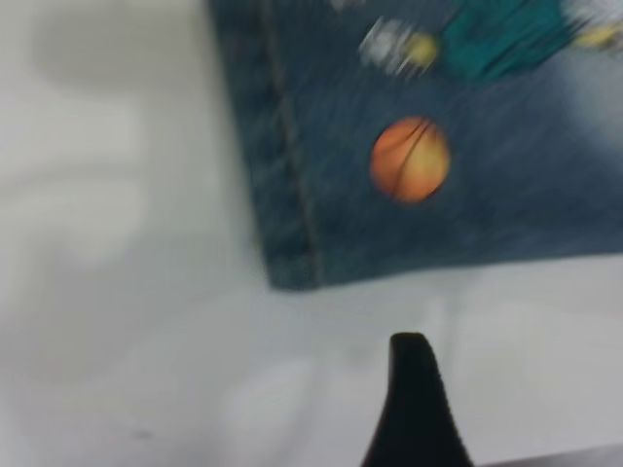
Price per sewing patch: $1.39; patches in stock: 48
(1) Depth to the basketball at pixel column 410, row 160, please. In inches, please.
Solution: 7.9 inches.
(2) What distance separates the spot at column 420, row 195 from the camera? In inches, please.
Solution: 8.0 inches.
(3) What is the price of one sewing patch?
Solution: One sewing patch costs $1.39.
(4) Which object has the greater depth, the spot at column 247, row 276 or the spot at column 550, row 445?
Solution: The spot at column 550, row 445.
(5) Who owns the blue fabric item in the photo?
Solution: The photo can't show who owns the blue fabric item.
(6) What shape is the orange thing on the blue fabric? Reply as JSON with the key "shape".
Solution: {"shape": "round"}
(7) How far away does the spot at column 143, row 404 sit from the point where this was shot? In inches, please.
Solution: 7.9 inches.
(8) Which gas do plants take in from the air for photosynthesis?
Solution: Plants take in carbon dioxide for photosynthesis.
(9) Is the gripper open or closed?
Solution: I can't tell, because only one dark tip is visible at the bottom edge.
